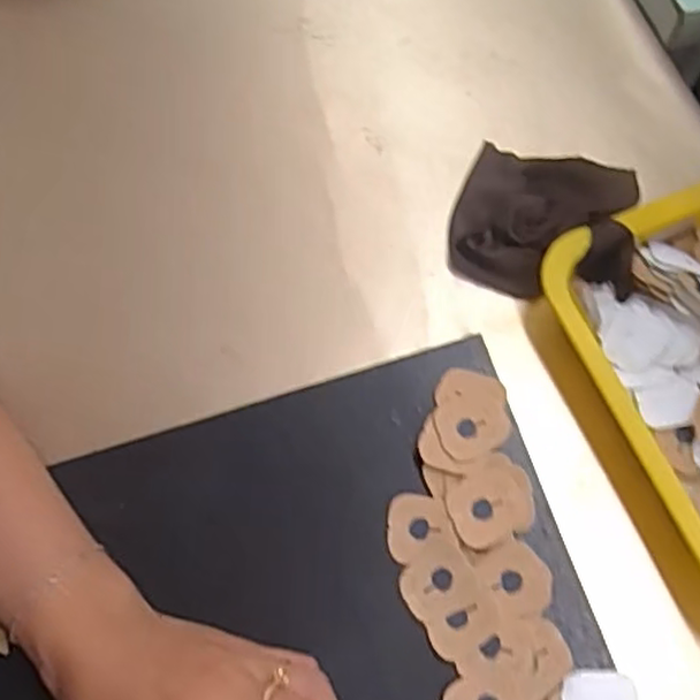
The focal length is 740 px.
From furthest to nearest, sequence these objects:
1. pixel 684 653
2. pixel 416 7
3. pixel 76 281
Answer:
pixel 416 7
pixel 76 281
pixel 684 653

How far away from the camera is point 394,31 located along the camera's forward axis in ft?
1.804

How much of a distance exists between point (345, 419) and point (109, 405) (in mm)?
140

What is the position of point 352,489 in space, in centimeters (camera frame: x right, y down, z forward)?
(0.2, 7.4, 42.2)

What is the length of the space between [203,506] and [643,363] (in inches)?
10.45

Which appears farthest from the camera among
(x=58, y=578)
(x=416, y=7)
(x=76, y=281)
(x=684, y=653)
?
(x=416, y=7)

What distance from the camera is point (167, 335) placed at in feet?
1.578

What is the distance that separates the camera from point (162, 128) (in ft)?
1.778

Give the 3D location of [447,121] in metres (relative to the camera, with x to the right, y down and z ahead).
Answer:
(0.071, -0.168, 0.521)

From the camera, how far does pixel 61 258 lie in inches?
19.91

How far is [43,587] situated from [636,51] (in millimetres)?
519

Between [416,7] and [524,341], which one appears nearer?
[524,341]

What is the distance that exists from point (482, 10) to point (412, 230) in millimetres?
212

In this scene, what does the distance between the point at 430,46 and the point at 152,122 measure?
22.1 centimetres

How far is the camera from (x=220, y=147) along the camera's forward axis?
52.6 centimetres

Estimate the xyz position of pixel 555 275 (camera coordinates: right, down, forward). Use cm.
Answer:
(12.6, -4.7, 44.5)

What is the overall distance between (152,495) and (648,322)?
1.000 feet

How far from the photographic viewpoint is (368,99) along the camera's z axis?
1.739 ft

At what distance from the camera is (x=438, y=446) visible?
0.420 meters

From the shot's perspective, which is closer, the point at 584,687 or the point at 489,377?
the point at 584,687

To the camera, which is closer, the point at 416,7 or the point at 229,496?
the point at 229,496

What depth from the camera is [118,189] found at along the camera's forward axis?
20.69 inches

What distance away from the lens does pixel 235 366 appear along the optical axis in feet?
1.529
